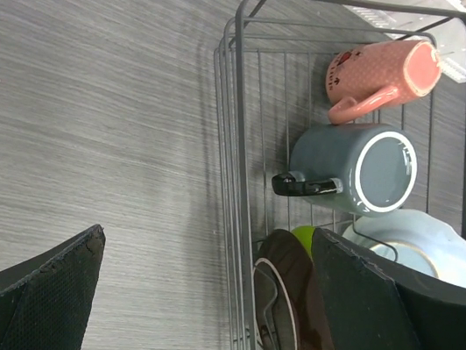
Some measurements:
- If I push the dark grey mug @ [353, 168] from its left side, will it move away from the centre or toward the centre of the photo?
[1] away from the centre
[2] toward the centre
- 1
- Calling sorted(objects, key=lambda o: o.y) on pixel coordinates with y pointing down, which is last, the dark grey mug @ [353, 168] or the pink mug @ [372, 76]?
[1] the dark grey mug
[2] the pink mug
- 1
